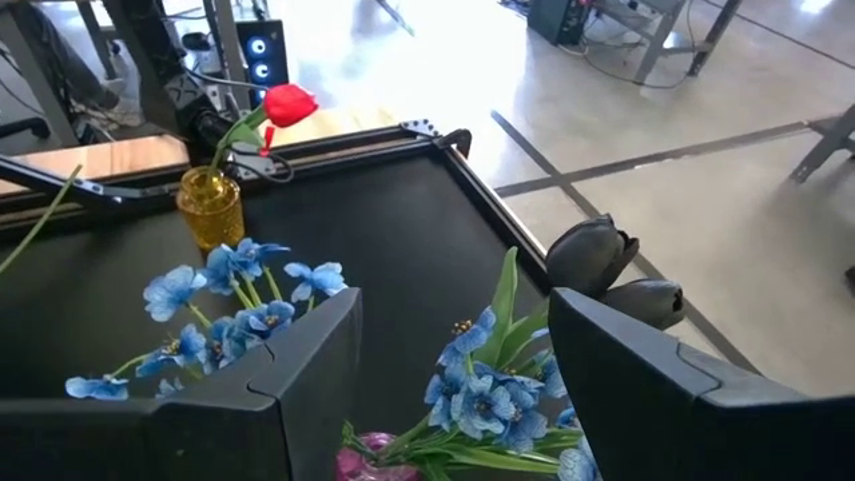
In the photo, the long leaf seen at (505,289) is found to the right of the gripper.
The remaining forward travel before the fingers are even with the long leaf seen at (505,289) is 13.2 cm.
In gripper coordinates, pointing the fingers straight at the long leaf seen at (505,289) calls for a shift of 3.6 cm right and 6.2 cm down.
